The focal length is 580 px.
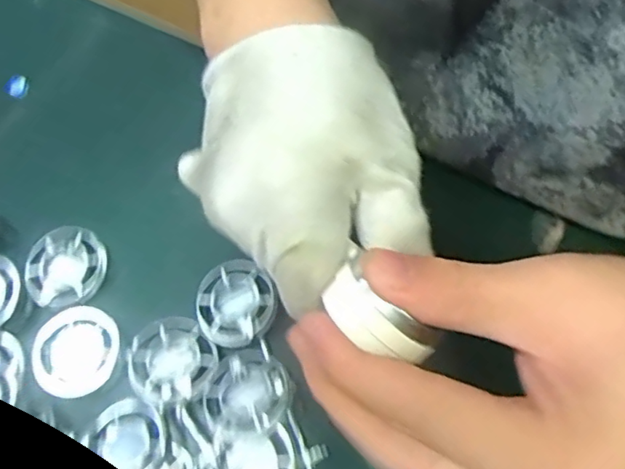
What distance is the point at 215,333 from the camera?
27.5 cm

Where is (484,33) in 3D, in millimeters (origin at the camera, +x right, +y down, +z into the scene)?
(70, -82, 234)

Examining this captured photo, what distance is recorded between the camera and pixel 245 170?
19.7 centimetres

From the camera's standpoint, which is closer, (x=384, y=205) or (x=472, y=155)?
(x=384, y=205)

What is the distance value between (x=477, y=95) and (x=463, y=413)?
15.4 centimetres

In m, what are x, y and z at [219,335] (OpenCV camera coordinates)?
(-0.044, 0.047, 0.275)

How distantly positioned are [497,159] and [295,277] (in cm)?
13.5

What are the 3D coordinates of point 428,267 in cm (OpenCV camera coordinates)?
(3.4, 1.0, 17.1)

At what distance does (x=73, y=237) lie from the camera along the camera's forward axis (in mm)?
305

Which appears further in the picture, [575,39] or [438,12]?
[438,12]

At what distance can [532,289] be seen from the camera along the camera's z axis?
0.540ft

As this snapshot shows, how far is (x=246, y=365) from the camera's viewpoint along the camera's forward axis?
0.876 feet

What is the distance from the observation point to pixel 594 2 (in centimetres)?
19.5

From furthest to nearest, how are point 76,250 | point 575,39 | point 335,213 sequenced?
point 76,250 → point 575,39 → point 335,213

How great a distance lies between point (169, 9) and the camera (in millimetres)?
926

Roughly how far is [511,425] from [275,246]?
9.0 centimetres

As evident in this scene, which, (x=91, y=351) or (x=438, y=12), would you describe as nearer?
(x=438, y=12)

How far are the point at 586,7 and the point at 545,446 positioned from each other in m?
0.146

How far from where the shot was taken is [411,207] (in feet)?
0.657

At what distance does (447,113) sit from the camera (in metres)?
0.278

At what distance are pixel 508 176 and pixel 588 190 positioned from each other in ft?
0.120

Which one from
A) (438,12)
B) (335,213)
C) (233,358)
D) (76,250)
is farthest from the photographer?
(76,250)

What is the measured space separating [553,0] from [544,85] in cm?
3.8
